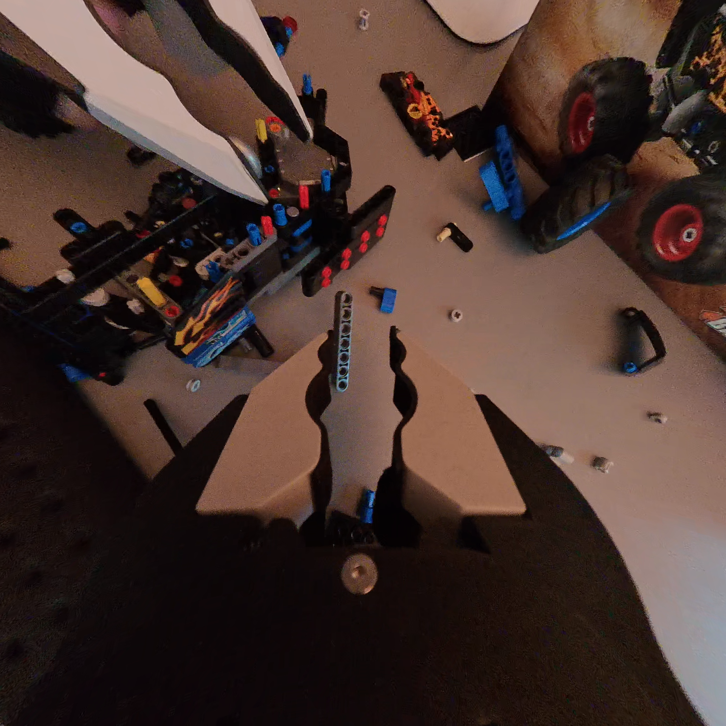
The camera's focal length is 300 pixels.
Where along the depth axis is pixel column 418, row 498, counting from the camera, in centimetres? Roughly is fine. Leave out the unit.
7
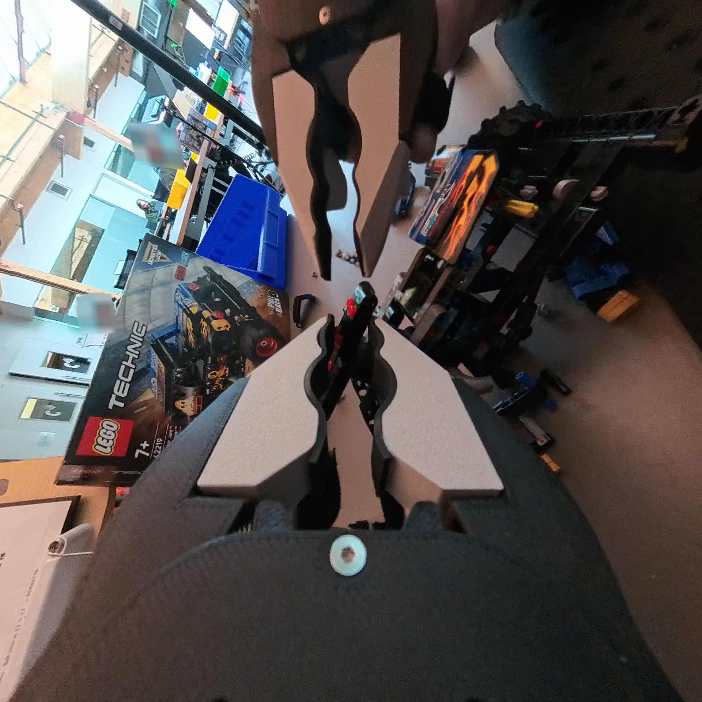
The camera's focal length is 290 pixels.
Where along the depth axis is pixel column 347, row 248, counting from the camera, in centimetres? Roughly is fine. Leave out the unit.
36
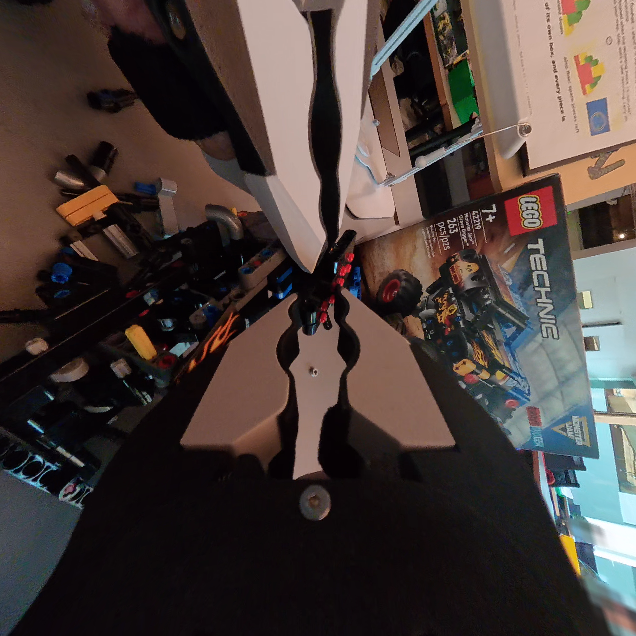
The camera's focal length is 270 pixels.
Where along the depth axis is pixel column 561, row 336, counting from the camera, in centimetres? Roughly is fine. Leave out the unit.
23
